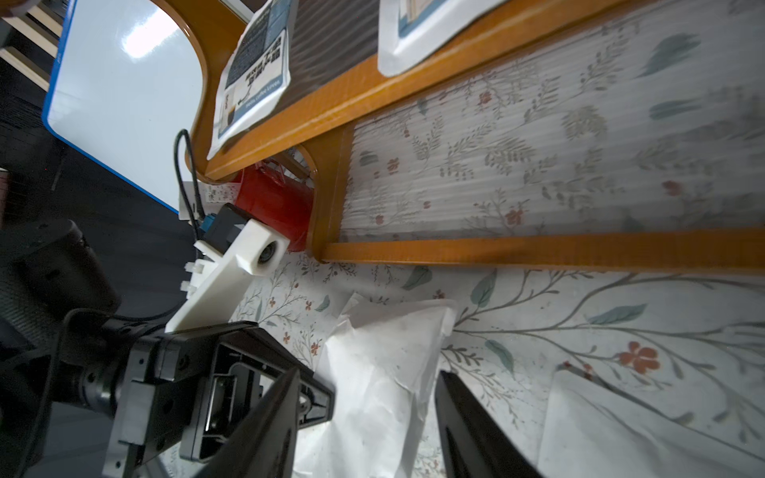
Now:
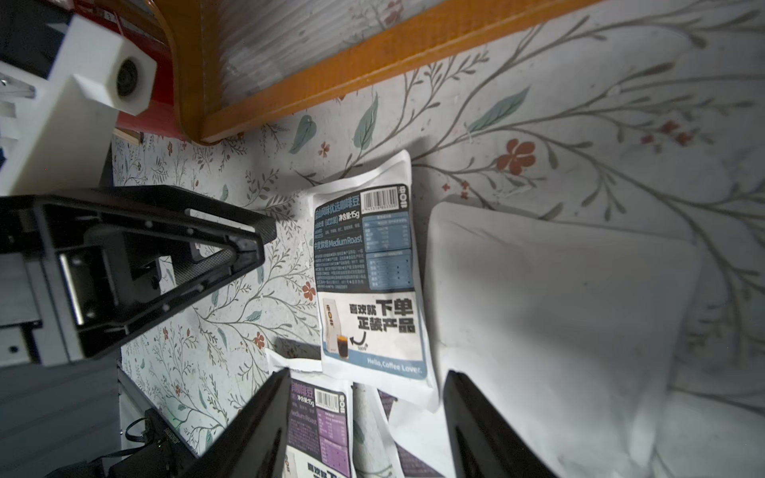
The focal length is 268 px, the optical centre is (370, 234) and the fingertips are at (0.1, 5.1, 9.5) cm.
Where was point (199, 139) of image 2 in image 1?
[320, 259]
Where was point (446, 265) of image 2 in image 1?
[572, 432]
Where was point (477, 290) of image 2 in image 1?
[607, 470]
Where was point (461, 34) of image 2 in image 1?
[592, 264]
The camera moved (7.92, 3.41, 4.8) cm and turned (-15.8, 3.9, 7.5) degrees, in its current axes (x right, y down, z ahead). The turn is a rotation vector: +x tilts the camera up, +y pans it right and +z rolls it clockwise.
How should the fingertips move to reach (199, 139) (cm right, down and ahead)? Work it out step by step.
Match in image 1: (320, 259)
Lens distortion: small
Without the rotation = (320, 259) rotated by (15.8, -3.9, -7.5) degrees = (299, 192)
Parallax in x = 299 - 199 = 100 px
Pixels from centre = 299 - 370 = -71 px
Depth = (focal length * move right - pixels from centre * move ahead) / parallax = (268 * 7.92 - (-71) * 4.8) / 100 = (2122.56 - (-340.8)) / 100 = 2463.36 / 100 = 24.6 cm
Right of the camera ≈ -15.7 cm
Down from the camera ≈ -8.1 cm
Offset = (right, down, depth) - fingertips = (-15.7, -8.1, 24.6) - (0.1, 5.1, 9.5) = (-15.8, -13.2, 15.1) cm
Would the fingertips close on that exact spot? no
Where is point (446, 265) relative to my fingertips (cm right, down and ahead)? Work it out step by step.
Match in image 1: (572, 432)
Lens distortion: small
Without the rotation = (572, 432) rotated by (15.8, -3.9, -7.5) degrees = (537, 308)
Parallax in x = 537 - 446 = 91 px
Pixels from centre = 537 - 370 = 167 px
Depth = (focal length * move right - pixels from centre * move ahead) / parallax = (268 * 7.92 - 167 * 4.8) / 91 = (2122.56 - 801.6) / 91 = 1320.96 / 91 = 14.5 cm
Right of the camera = (x - centre x) * depth / focal length = (446 - 370) * 14.5 / 268 = 4.1 cm
Down from the camera = (y - centre y) * depth / focal length = (265 - 234) * 14.5 / 268 = 1.7 cm
Offset = (right, down, depth) - fingertips = (4.1, 1.7, 14.5) - (0.1, 5.1, 9.5) = (4.0, -3.4, 5.0) cm
Would the fingertips close on that exact spot? no
